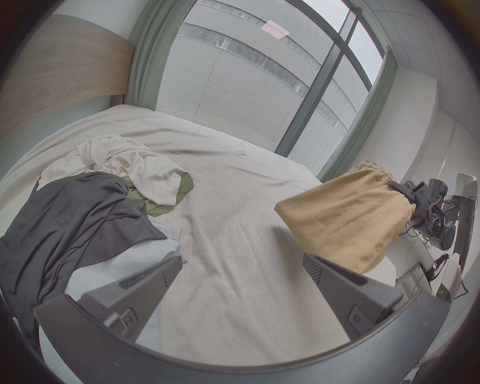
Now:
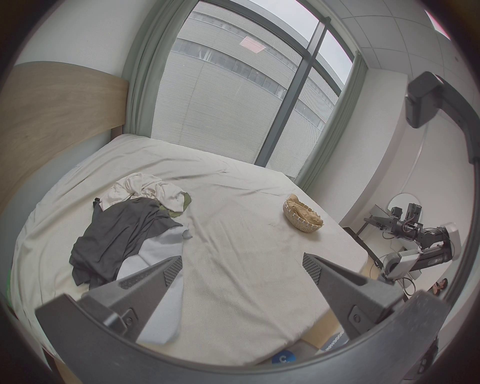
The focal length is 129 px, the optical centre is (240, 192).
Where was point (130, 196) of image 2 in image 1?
[85, 171]
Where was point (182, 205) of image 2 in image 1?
[175, 192]
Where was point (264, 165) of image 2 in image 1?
[285, 158]
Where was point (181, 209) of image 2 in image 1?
[172, 201]
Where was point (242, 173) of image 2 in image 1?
[264, 159]
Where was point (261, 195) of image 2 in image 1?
[293, 189]
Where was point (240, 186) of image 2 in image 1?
[266, 174]
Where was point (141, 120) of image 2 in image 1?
[145, 90]
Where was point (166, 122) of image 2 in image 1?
[174, 94]
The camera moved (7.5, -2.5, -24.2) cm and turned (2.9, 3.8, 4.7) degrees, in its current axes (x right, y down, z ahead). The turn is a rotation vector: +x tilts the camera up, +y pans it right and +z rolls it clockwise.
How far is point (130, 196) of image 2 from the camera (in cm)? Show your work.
Same point in image 1: (85, 171)
Lens distortion: too large to triangulate
Depth ~ 37.6 cm
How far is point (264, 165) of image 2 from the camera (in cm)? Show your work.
Same point in image 1: (285, 158)
Lens distortion: small
Without the rotation = (285, 158) rotated by (-2.9, -3.8, -4.7) degrees = (273, 162)
Parallax in x = 273 - 264 = 9 px, too small to triangulate
Depth ~ 167.0 cm
